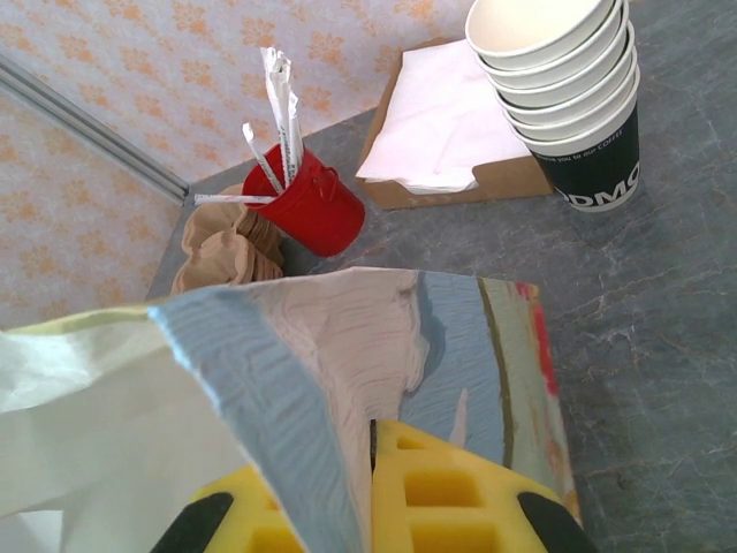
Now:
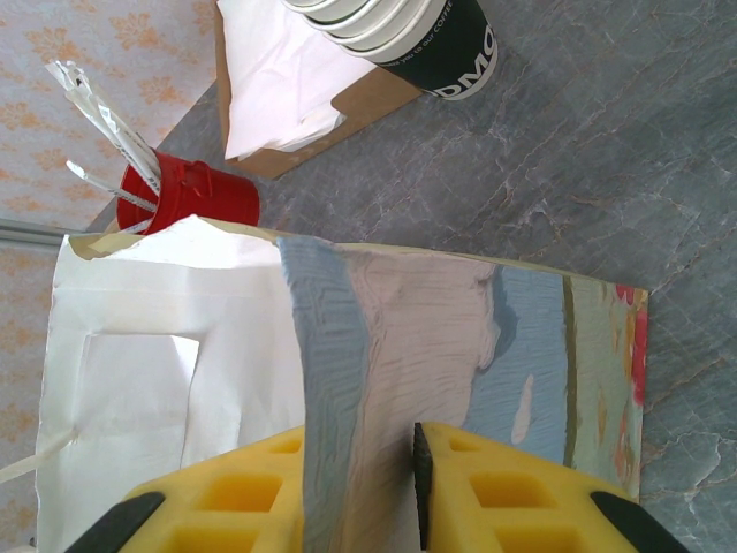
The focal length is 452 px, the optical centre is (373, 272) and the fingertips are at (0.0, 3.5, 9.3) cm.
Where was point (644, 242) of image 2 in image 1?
[718, 402]
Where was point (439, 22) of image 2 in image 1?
[605, 142]
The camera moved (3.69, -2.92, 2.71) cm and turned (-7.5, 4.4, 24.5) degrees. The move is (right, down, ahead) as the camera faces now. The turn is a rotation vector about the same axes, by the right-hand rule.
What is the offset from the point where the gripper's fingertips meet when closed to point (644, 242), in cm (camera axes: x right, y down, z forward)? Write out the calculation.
Same point in image 1: (718, 402)
Lens distortion: small
With the camera's turn undone = (718, 402) rotated by (7.5, -4.4, -24.5) degrees = (673, 200)
Shift in y = 200 − 242 = -42 px
Pixels from centre = 200 − 272 = -72 px
Depth = (focal length × move down − pixels from centre × move ahead) / shift = (452 × (-2.92) − (-72) × 2.71) / (-42) = (-1319.84 − (-195.12)) / (-42) = -1124.72 / (-42) = 26.8 cm
Right of the camera ≈ 16.3 cm
Down from the camera ≈ -1.8 cm
From the fingertips = (right, down, depth) − fingertips = (16.3, -1.8, 26.8) − (0.0, 3.5, 9.3) = (16.3, -5.3, 17.5) cm
Would the fingertips close on that exact spot? no
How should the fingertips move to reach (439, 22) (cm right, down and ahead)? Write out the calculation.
Same point in image 1: (605, 142)
Lens distortion: small
With the camera's turn undone = (605, 142) rotated by (7.5, -4.4, -24.5) degrees = (488, 0)
Shift in x = 488 − 439 = 49 px
Pixels from centre = 488 − 373 = 115 px
Depth = (focal length × move right − pixels from centre × move ahead) / shift = (452 × 3.69 − 115 × 2.71) / 49 = (1667.88 − 311.65) / 49 = 1356.23 / 49 = 27.7 cm
Right of the camera ≈ 4.1 cm
Down from the camera ≈ -15.5 cm
From the fingertips = (right, down, depth) − fingertips = (4.1, -15.5, 27.7) − (0.0, 3.5, 9.3) = (4.1, -19.0, 18.4) cm
Would the fingertips close on that exact spot? no
